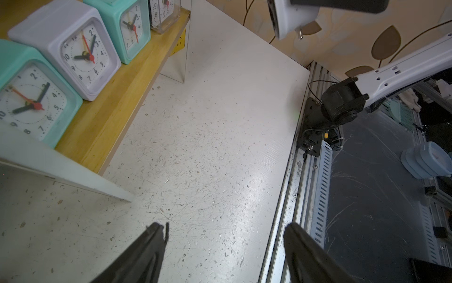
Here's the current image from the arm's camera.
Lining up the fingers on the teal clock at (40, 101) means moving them 5.9 inches left and 2.3 inches up.
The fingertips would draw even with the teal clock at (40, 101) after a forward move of 2.6 inches.
